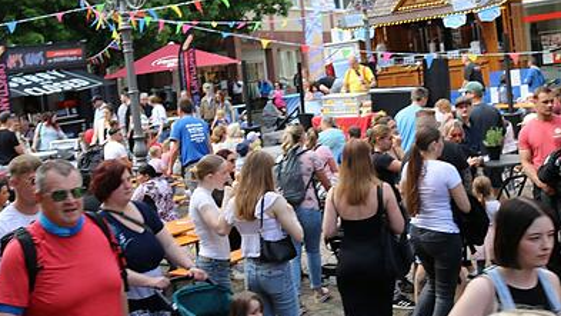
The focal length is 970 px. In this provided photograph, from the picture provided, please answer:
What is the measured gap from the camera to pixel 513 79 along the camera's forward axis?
894 inches

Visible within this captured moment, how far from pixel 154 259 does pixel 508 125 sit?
927 centimetres

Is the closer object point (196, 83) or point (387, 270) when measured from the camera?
point (387, 270)

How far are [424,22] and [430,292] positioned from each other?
73.6ft

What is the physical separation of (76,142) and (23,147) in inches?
137

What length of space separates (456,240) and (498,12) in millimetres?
19099

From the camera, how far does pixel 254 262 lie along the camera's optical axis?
677 cm

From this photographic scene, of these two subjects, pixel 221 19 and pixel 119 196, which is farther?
pixel 221 19

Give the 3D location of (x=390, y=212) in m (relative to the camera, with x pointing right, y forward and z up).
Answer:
(0.75, 6.62, -0.37)

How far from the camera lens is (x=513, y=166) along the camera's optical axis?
41.9ft

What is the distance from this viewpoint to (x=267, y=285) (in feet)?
22.0

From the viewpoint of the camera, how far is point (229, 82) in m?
40.6

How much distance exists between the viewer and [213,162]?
24.7 feet

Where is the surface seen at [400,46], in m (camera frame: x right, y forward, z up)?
(3.58, 29.18, 3.32)

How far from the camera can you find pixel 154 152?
14.8m

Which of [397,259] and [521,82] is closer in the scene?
[397,259]

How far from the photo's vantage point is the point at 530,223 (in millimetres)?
4021

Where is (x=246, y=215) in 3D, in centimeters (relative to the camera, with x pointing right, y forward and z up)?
(-24, 680, -40)

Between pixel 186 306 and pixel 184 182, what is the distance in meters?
9.42

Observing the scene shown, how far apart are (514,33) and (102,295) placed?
25.9 m

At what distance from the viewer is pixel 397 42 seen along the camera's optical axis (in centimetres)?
2924

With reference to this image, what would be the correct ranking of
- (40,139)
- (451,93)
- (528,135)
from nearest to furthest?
(528,135), (40,139), (451,93)

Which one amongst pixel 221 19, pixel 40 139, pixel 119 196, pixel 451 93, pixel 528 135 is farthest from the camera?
pixel 221 19
